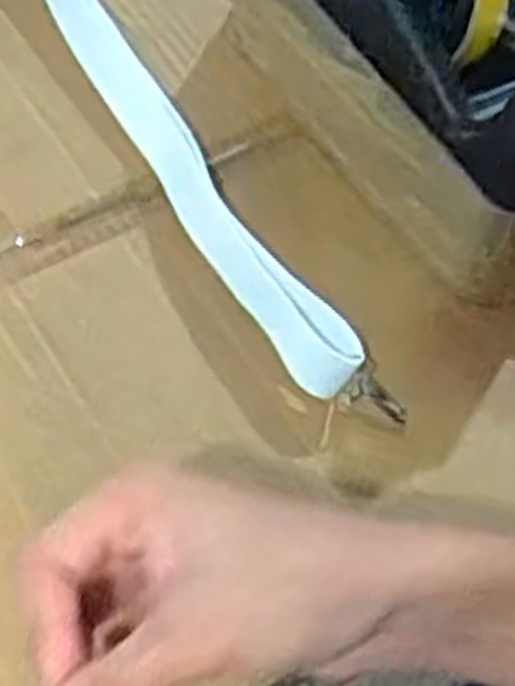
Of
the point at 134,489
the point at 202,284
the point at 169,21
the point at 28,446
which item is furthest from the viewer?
the point at 169,21

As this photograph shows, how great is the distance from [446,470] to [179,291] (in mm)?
138

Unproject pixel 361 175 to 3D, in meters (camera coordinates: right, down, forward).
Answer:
(0.046, -0.075, 0.523)

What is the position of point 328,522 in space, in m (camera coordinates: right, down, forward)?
(0.021, 0.053, 0.322)

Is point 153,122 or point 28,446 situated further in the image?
point 153,122

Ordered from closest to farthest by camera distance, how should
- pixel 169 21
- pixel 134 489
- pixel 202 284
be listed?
pixel 134 489 → pixel 202 284 → pixel 169 21

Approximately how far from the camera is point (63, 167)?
513mm

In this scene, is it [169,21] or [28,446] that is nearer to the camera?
[28,446]

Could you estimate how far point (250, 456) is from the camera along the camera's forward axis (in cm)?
45.0

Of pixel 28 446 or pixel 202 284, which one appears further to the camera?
pixel 202 284

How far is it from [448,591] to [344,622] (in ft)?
0.10

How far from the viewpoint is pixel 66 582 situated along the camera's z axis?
0.32m

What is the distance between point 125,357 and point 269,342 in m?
0.06

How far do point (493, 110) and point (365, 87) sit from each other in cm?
6.4

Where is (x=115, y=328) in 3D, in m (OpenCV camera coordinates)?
(-0.061, -0.006, 0.475)

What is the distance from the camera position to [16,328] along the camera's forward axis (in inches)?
18.33

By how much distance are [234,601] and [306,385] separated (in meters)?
0.17

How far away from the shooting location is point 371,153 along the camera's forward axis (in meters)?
0.51

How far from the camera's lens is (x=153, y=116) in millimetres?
513

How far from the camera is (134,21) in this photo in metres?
0.57

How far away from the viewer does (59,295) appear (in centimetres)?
47.9

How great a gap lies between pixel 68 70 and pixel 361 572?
32.4 centimetres

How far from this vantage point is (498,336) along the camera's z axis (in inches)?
19.92
